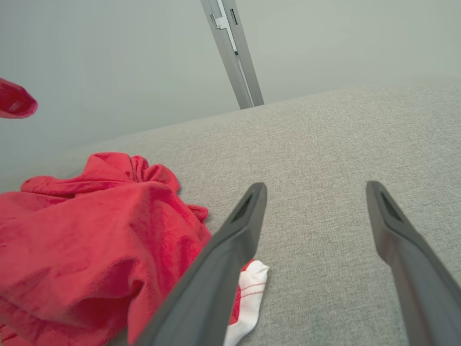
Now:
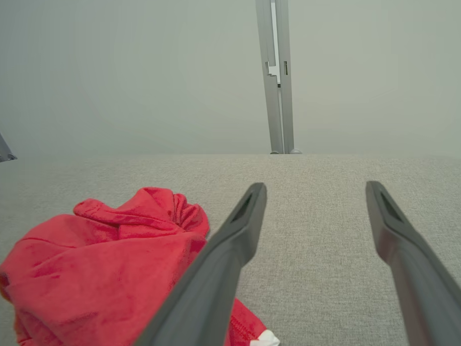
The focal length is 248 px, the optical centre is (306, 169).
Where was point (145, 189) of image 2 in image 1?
[96, 155]
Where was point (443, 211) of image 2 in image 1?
[419, 120]
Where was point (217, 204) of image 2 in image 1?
[186, 164]
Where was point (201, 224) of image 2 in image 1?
[169, 182]
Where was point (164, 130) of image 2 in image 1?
[124, 115]
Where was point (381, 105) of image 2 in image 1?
[345, 39]
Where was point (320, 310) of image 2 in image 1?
[306, 231]
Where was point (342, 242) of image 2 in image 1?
[320, 167]
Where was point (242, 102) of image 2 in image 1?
[198, 67]
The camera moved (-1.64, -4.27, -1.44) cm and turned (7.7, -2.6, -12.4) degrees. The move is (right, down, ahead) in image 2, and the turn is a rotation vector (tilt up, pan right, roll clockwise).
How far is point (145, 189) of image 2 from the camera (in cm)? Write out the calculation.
In image 1: (96, 155)
Lens distortion: too large to triangulate
Depth by eye ≈ 24.9 cm
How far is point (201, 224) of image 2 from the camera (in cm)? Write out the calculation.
In image 1: (169, 182)
Lens distortion: small
Corrected for the turn = (169, 182) rotated by (-7.7, 2.6, 12.4) degrees = (179, 187)
Shift in y = 187 − 224 = -37 px
Pixels from centre = 187 − 169 = 18 px
Depth = (focal length × move down − pixels from centre × move ahead) ÷ shift = (248 × (-4.27) − 18 × (-1.44)) ÷ (-37) = (-1058.96 − (-25.92)) ÷ (-37) = -1033.04 ÷ (-37) = 27.9 cm
